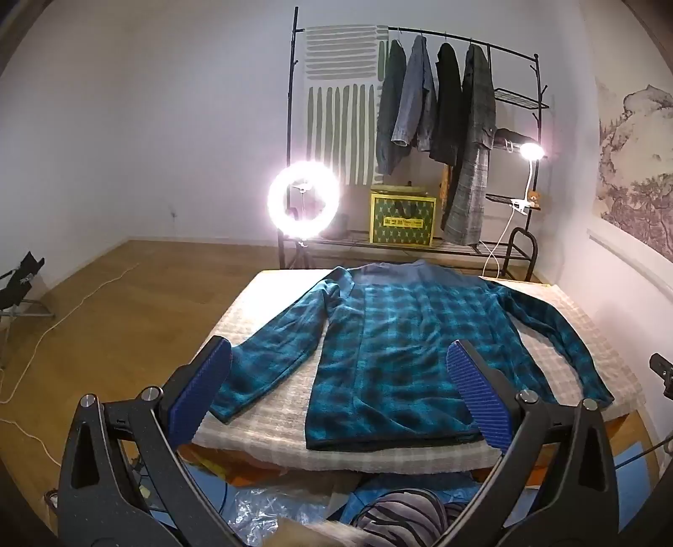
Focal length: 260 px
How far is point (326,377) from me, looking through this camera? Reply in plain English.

The camera sees point (326,377) at a depth of 47.8 centimeters.

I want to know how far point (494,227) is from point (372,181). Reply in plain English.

Going straight from point (494,227) to point (372,181) covers 103.9 centimeters.

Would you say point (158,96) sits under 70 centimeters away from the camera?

No.

